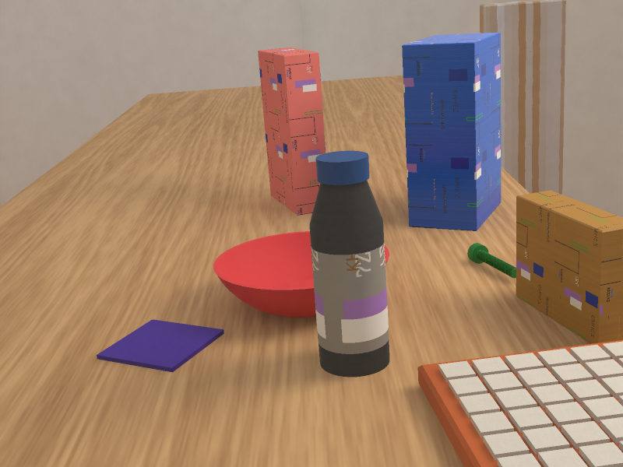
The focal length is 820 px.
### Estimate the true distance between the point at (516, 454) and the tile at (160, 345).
roughly 25.8 centimeters

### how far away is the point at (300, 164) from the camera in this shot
roughly 80.9 centimeters

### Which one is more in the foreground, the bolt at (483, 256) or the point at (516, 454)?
the point at (516, 454)

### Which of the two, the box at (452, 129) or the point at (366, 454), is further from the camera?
the box at (452, 129)

